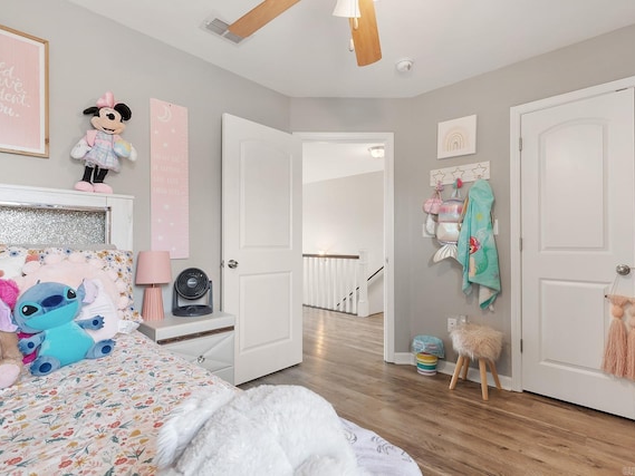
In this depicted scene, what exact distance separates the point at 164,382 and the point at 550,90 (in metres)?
2.94

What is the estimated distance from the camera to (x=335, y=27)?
2114 millimetres

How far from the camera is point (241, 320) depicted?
2605 millimetres

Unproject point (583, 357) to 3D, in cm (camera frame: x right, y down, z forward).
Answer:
(175, 79, 231)

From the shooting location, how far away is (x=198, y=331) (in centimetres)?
205

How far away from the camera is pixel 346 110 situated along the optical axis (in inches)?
124

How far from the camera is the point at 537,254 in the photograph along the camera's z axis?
8.19 feet

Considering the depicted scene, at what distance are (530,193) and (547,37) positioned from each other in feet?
3.35

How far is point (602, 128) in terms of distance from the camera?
7.36ft

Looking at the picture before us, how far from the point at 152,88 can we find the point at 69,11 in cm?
54

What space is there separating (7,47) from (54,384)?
1.69 meters

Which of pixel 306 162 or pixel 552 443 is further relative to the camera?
pixel 306 162

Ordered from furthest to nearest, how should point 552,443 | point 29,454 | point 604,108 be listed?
point 604,108, point 552,443, point 29,454

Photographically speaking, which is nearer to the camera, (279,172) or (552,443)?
(552,443)

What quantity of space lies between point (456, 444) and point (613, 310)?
1316 millimetres

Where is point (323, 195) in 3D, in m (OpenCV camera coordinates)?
(0.11, -0.86, 6.99)

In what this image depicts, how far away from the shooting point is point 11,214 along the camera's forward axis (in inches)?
66.6

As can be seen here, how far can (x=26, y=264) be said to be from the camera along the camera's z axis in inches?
54.4

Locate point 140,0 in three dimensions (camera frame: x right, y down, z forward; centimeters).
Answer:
(-99, -132, 189)

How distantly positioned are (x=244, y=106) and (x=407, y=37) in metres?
1.33

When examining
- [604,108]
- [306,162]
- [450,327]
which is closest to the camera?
[604,108]

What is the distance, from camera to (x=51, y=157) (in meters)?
1.82

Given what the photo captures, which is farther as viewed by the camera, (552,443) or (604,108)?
(604,108)
